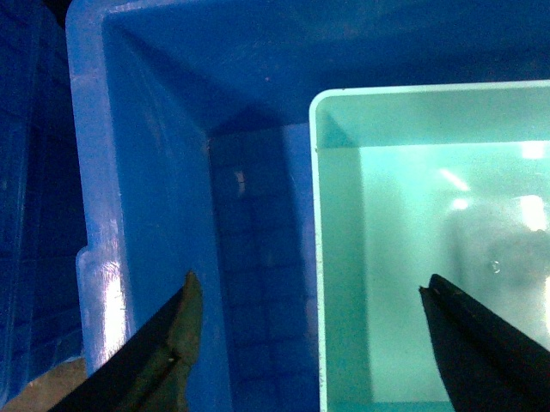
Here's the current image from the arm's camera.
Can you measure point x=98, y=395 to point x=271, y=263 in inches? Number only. 9.8
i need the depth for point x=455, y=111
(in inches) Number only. 8.6
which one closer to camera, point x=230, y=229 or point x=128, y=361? point x=128, y=361
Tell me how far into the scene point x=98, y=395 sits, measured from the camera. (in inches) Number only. 2.4
